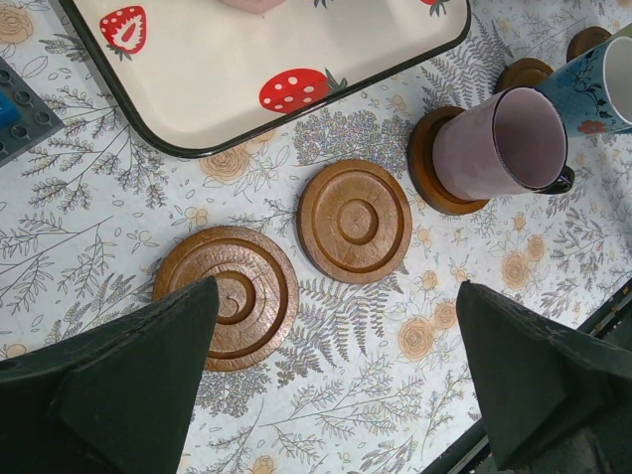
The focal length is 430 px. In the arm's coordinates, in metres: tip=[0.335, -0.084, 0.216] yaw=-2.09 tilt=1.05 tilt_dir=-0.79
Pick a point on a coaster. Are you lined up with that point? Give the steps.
Coaster: at (232, 254)
Where the gripper would land if it went straight down: (230, 291)
Offset right in the picture ≈ 0.000 m
Offset up in the picture ≈ 0.028 m
Picture right, in the arm's axes = (cos(yaw), sin(yaw)) = (cos(-2.09), sin(-2.09)) = (-0.496, -0.868)
Picture up, in the arm's axes = (-sin(yaw), cos(yaw)) = (0.868, -0.496)
Move = offset right * picture right + offset up * picture up = 0.000 * (-0.496, -0.868) + 0.028 * (0.868, -0.496) = (0.024, -0.014) m
New position = tip + move = (0.335, -0.084) + (0.024, -0.014) = (0.359, -0.098) m
Distance to move = sqrt(0.024^2 + (-0.014)^2) = 0.028 m
Lined up (within 0.02 m)? 0.028 >= 0.02, so no
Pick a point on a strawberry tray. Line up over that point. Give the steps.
Strawberry tray: at (217, 72)
Where the gripper would land if it went straight down: (230, 291)
Offset right in the picture ≈ -0.017 m
Offset up in the picture ≈ 0.172 m
Picture right, in the arm's axes = (cos(yaw), sin(yaw)) = (cos(-2.09), sin(-2.09)) = (-0.496, -0.868)
Picture up, in the arm's axes = (-sin(yaw), cos(yaw)) = (0.868, -0.496)
Move = offset right * picture right + offset up * picture up = -0.017 * (-0.496, -0.868) + 0.172 * (0.868, -0.496) = (0.158, -0.071) m
New position = tip + move = (0.335, -0.084) + (0.158, -0.071) = (0.493, -0.155) m
Distance to move = sqrt(0.158^2 + (-0.071)^2) = 0.173 m
Lined up before the move (within 0.02 m)? 0.173 >= 0.02, so no
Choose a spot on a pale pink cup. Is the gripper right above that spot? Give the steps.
Pale pink cup: at (519, 148)
Where the gripper would land if it went straight down: (230, 291)
Offset right in the picture ≈ 0.252 m
Offset up in the picture ≈ 0.134 m
Picture right, in the arm's axes = (cos(yaw), sin(yaw)) = (cos(-2.09), sin(-2.09)) = (-0.496, -0.868)
Picture up, in the arm's axes = (-sin(yaw), cos(yaw)) = (0.868, -0.496)
Move = offset right * picture right + offset up * picture up = 0.252 * (-0.496, -0.868) + 0.134 * (0.868, -0.496) = (-0.009, -0.285) m
New position = tip + move = (0.335, -0.084) + (-0.009, -0.285) = (0.326, -0.369) m
Distance to move = sqrt((-0.009)^2 + (-0.285)^2) = 0.285 m
Lined up (within 0.02 m)? 0.285 >= 0.02, so no
